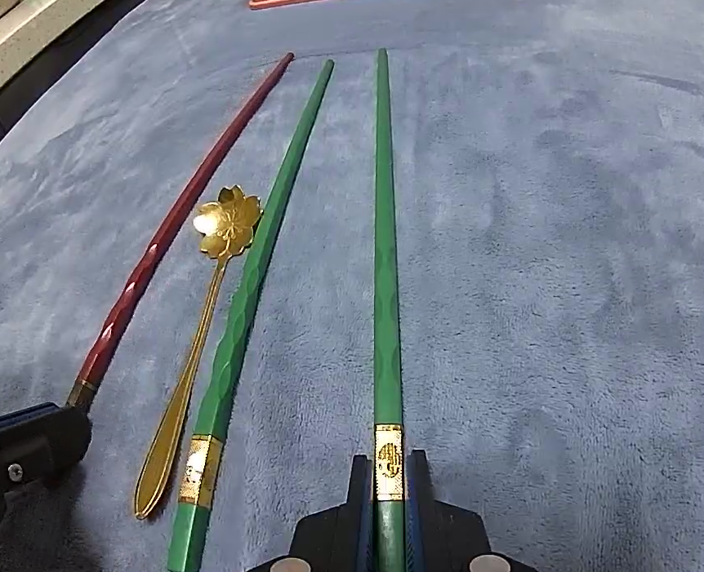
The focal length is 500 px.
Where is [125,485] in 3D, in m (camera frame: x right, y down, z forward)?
(-0.070, 0.058, 0.134)

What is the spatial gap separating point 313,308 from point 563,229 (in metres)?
0.083

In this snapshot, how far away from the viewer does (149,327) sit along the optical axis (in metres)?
0.169

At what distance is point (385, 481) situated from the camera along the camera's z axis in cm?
11.7

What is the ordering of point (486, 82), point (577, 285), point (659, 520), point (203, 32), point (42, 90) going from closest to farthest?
point (659, 520) < point (577, 285) < point (486, 82) < point (203, 32) < point (42, 90)

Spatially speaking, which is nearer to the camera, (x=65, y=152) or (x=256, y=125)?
(x=256, y=125)

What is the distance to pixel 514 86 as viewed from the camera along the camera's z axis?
20.6 centimetres

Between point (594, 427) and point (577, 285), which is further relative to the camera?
point (577, 285)

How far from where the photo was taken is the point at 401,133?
20.0cm

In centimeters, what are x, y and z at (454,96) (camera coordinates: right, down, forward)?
(4.3, -8.4, 20.9)

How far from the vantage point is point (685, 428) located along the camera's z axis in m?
0.105

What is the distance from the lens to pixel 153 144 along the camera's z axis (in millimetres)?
245

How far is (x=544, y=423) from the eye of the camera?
11.7cm

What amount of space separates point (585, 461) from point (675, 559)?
34 mm

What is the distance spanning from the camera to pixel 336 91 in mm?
231

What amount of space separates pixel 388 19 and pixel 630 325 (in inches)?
9.21

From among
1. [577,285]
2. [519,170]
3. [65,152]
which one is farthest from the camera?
[65,152]

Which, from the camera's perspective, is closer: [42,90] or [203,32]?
[203,32]

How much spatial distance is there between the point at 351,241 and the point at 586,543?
116 mm

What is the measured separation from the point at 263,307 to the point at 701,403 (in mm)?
134

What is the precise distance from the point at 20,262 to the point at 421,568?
0.795 ft

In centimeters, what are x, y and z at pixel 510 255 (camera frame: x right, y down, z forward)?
(4.9, -1.0, 15.1)

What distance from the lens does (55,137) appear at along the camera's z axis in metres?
0.301
